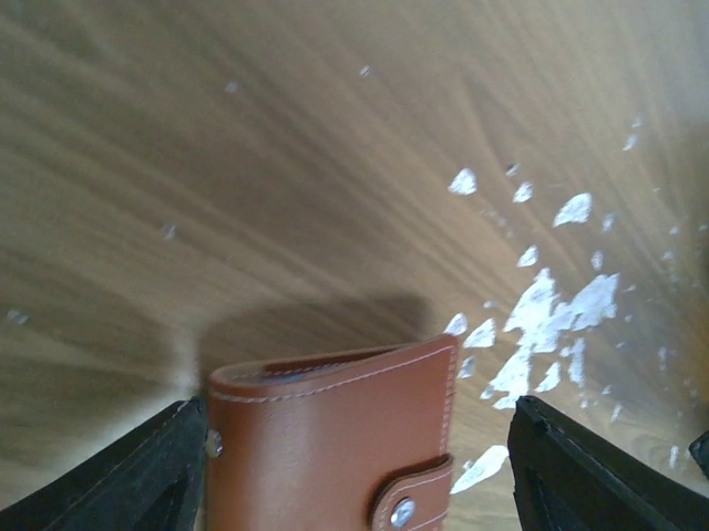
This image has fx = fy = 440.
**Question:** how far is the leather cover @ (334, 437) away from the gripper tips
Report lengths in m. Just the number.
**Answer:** 0.02

